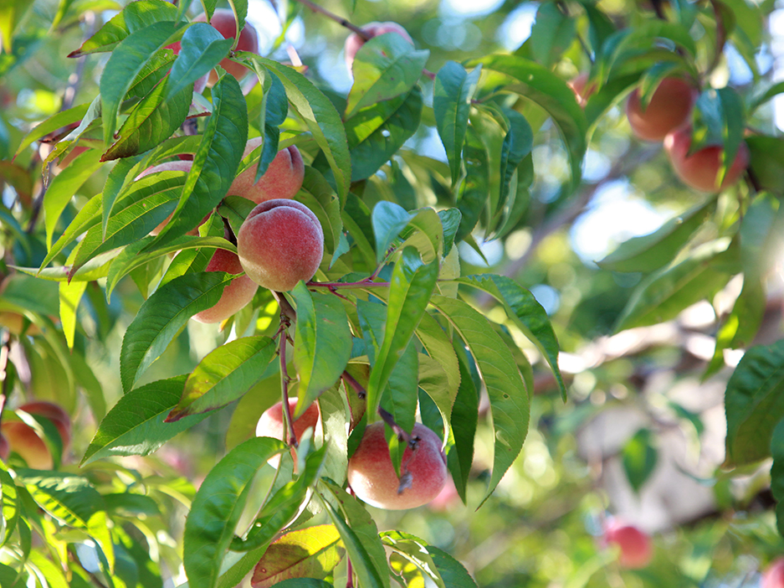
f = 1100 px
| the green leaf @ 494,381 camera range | 69 cm |
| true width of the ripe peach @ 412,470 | 6 cm |
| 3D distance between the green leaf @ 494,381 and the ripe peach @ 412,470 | 8 cm |
